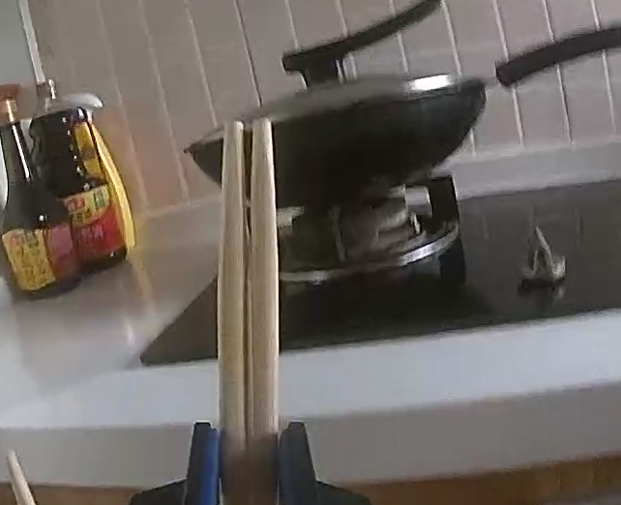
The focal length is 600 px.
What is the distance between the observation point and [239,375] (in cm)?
11.5

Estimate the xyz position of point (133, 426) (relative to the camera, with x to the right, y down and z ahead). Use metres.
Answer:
(-0.112, 0.110, 0.357)

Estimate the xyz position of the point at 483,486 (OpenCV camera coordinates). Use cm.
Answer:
(10.8, 14.0, 33.4)

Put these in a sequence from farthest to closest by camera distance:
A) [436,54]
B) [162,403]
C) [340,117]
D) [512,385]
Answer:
[436,54]
[340,117]
[162,403]
[512,385]

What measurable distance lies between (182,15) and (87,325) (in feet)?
1.729

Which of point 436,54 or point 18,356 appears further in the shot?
point 436,54

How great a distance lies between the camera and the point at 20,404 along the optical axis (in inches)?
16.39

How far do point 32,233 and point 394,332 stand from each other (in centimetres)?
51.8

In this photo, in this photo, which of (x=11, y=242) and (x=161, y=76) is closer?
(x=11, y=242)

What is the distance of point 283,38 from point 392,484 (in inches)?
27.30

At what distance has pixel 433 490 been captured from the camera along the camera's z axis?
339mm

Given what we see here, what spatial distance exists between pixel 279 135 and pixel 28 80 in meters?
0.641

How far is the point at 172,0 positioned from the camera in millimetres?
858

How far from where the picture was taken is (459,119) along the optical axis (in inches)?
20.45

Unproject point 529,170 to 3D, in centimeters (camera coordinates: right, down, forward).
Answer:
(31.6, -12.1, 81.5)

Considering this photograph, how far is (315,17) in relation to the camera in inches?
32.88

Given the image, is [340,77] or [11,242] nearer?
[340,77]

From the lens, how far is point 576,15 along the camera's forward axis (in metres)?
0.766

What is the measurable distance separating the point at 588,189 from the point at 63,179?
2.309 feet

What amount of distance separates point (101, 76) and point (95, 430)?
0.712 metres

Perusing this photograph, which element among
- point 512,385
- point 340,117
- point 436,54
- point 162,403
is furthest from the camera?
point 436,54

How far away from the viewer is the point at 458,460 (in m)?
0.325

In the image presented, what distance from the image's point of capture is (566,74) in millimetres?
794
